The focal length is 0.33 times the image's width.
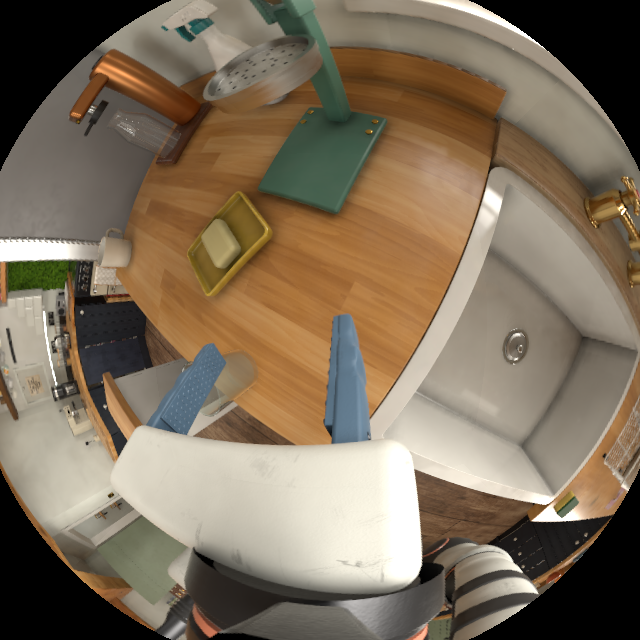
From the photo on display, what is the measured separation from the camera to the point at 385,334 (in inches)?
9.32

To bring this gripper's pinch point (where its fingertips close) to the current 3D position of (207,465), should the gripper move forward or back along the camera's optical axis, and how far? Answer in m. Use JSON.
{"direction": "back", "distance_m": 0.086}

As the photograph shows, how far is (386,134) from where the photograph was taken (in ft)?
0.66

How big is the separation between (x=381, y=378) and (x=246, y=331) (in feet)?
0.64

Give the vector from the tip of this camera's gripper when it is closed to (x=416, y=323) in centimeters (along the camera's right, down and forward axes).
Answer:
(9.9, -0.3, 8.9)

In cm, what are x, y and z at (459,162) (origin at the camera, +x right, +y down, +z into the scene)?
(18.1, -20.5, 18.0)

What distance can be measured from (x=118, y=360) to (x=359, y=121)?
259.5 cm

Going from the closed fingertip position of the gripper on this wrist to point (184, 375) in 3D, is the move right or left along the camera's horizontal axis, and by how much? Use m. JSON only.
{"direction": "left", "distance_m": 0.103}

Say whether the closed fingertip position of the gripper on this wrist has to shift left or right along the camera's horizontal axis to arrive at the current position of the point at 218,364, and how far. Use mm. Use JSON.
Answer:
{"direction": "left", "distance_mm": 91}

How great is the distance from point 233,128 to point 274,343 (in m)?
0.42

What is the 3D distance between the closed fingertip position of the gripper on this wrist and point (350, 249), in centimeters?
13.8

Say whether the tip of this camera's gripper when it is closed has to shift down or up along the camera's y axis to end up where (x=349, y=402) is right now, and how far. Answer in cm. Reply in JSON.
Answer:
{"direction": "down", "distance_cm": 2.3}

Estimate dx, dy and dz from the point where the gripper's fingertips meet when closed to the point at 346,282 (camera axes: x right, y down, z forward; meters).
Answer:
(0.020, -0.050, 0.108)

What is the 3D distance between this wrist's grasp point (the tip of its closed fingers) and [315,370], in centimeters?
14.4

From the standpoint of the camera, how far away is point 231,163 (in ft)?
0.90

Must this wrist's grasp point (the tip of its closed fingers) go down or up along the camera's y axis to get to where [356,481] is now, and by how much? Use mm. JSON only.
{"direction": "down", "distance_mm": 30}

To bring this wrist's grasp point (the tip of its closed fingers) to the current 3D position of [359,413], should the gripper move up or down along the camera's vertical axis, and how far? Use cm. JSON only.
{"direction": "down", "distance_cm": 2.5}

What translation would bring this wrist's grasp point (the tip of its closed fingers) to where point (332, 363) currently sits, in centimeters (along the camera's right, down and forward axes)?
(-0.5, 1.3, -4.2)

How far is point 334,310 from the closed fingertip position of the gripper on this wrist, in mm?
117

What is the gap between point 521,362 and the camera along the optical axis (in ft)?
1.17
